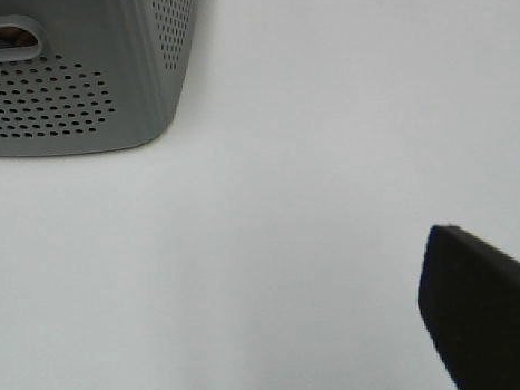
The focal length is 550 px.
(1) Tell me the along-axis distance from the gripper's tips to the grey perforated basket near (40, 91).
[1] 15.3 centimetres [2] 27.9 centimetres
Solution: 2
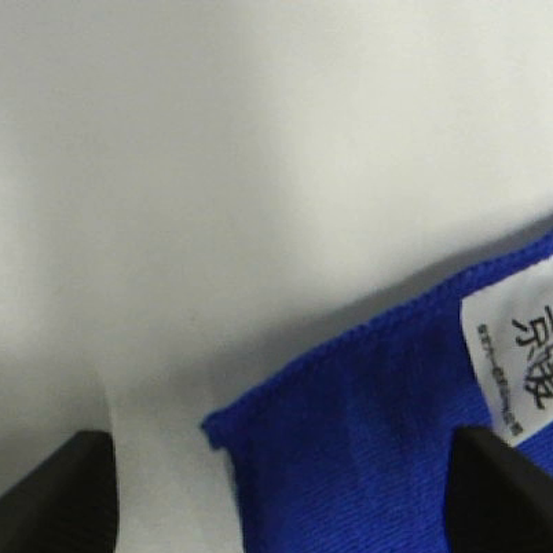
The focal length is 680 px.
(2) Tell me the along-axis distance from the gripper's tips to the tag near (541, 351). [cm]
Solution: 2.0 centimetres
